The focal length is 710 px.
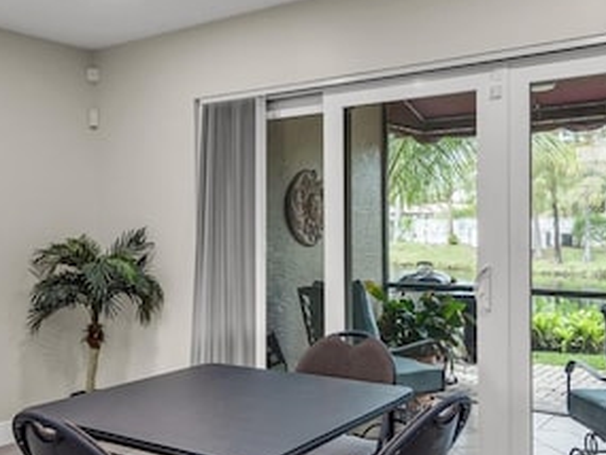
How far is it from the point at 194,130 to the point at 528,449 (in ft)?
8.85

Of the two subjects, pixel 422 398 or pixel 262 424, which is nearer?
pixel 262 424

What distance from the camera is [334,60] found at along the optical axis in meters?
3.88

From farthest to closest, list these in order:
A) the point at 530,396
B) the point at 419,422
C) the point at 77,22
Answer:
the point at 77,22 > the point at 530,396 > the point at 419,422

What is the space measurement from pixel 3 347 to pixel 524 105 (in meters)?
3.42

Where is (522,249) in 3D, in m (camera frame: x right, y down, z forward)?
(1.04, 0.11, 3.40)

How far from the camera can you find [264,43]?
417cm

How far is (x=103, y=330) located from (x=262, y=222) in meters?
1.36

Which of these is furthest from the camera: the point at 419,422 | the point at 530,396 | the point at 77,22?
the point at 77,22

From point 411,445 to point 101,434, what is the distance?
874 millimetres

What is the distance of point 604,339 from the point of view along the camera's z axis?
3247 mm

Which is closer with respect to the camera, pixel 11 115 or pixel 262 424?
pixel 262 424

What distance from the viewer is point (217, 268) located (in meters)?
4.41

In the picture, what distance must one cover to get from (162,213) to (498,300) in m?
2.28

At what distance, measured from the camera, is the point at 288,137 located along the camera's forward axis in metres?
4.33

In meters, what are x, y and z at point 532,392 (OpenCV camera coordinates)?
(1.10, 0.79, 3.41)

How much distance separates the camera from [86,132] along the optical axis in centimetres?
498

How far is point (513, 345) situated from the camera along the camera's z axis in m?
3.42

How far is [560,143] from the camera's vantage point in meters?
3.34

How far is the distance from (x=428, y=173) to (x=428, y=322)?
2.56 feet

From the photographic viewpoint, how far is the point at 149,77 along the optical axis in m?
4.75

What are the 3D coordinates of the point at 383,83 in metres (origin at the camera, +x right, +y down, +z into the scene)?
(0.43, -0.76, 3.83)
